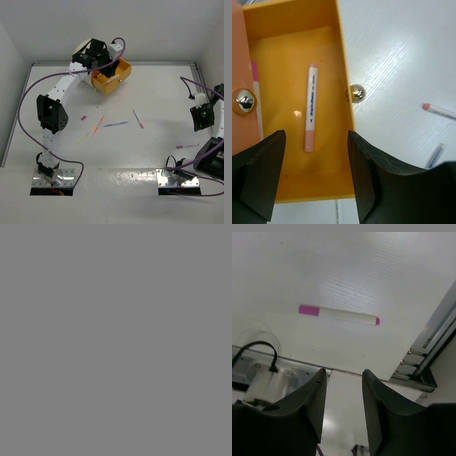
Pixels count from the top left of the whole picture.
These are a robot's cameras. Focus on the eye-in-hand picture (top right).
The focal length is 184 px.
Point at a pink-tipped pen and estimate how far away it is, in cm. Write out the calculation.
Pixel: (310, 107)
Edge pixels: (308, 152), (313, 64)
Apparent size = √((313 - 308)² + (152 - 64)²) = 88 px
Actual size ≈ 12.3 cm
Distance = focal length × actual size / apparent size = 184 × 12.3 / 88 = 25.7 cm
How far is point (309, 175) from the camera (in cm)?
25.6
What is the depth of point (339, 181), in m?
0.22
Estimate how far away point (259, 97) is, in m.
0.26
